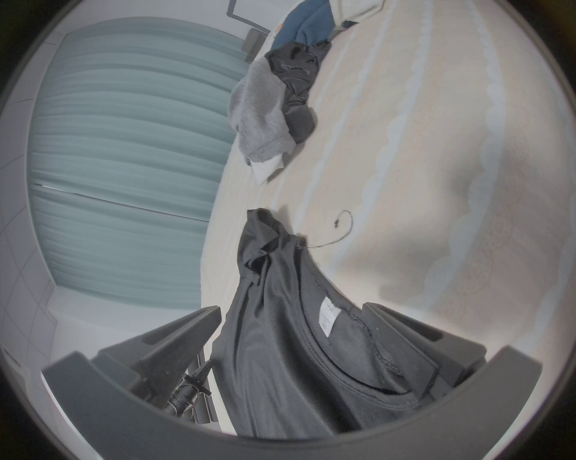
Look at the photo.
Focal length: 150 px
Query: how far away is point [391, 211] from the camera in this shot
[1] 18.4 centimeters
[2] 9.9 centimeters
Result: [2] 9.9 centimeters
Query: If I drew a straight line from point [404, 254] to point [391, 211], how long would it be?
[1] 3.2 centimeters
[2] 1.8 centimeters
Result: [1] 3.2 centimeters
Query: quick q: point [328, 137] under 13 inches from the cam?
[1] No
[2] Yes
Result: [2] Yes
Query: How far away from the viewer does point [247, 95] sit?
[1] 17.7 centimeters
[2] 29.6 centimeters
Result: [1] 17.7 centimeters
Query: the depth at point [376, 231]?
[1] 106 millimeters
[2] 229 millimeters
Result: [1] 106 millimeters
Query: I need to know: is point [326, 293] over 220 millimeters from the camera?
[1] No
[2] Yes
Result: [1] No
